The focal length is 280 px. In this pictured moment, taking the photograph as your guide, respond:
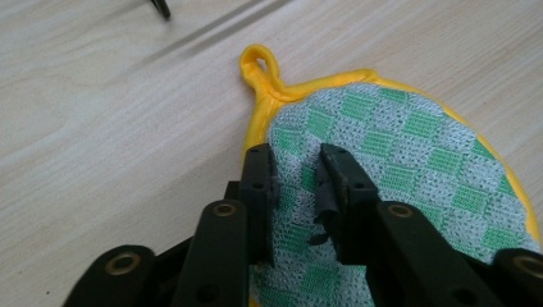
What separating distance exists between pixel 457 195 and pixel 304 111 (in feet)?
0.193

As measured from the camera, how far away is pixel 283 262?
8.5 cm

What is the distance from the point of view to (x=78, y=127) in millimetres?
122

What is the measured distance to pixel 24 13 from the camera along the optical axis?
0.423ft

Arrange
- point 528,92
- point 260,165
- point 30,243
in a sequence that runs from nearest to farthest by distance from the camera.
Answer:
1. point 260,165
2. point 30,243
3. point 528,92

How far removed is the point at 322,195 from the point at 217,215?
0.108ft

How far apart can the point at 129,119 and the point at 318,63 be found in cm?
9.3

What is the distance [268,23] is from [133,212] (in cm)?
10.9

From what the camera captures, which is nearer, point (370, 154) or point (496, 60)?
point (370, 154)

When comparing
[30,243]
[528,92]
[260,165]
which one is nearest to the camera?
[260,165]

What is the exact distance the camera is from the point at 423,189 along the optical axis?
0.306ft

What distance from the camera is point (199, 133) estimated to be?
0.127 metres

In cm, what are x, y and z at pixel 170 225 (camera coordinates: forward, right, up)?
(11.9, -4.3, -3.1)

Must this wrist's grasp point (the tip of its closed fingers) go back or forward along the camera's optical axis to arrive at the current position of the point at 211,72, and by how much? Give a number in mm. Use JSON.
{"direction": "forward", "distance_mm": 18}

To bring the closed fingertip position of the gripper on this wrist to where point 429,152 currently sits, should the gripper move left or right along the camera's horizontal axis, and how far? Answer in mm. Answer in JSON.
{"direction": "right", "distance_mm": 45}

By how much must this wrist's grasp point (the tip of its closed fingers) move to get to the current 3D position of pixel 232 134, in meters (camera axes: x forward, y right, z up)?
(0.014, -0.028, 0.016)

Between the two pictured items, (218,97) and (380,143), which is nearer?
(380,143)

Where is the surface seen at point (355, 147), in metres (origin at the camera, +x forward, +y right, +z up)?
(0.098, 0.029, 0.002)

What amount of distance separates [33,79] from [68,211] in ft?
0.204

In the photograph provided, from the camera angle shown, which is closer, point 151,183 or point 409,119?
point 409,119

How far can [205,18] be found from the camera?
136mm

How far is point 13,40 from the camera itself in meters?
0.126

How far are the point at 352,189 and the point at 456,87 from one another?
11.3cm

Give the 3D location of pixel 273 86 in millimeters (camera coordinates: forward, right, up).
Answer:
(126, 1, 31)

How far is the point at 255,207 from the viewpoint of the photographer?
0.236ft

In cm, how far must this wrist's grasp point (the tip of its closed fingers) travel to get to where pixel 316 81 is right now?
4.6

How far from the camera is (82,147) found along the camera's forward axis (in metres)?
0.121
